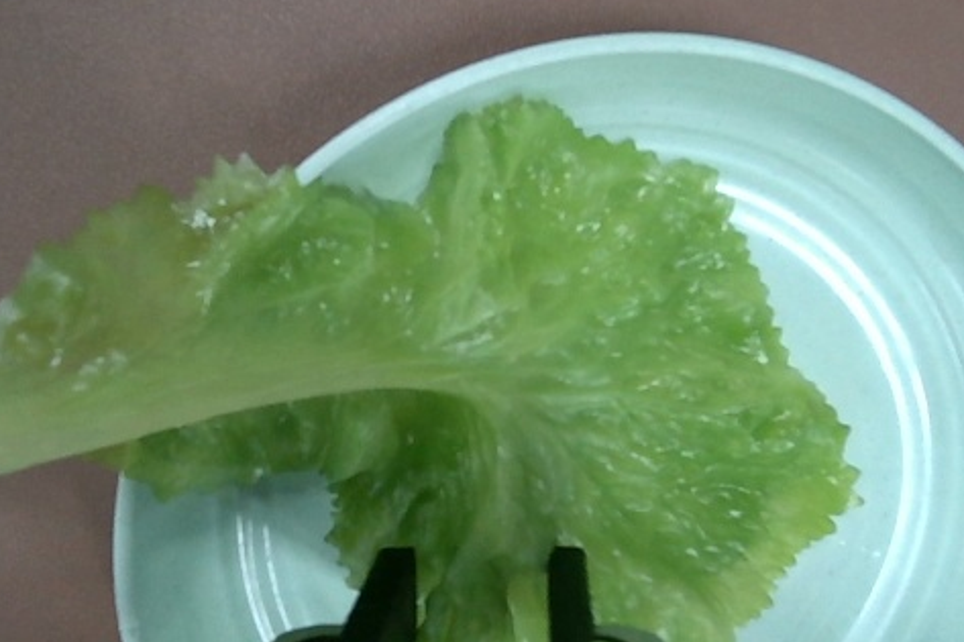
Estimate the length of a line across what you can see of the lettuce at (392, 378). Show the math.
True size ~ 13.5 cm
Edge pixels: (88, 224), (779, 574)
Size in the image = sqrt((779 - 88)**2 + (574 - 224)**2) = 775 px
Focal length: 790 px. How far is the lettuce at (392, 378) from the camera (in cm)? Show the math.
Depth = focal length * true size / size in the image = 790 * 13.5 / 775 = 13.8 cm
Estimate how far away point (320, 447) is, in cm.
14.3
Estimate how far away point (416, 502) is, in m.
0.146
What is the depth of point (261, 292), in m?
0.125
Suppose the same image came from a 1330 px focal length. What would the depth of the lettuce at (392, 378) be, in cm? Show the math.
Depth = focal length * true size / size in the image = 1330 * 13.5 / 775 = 23.2 cm
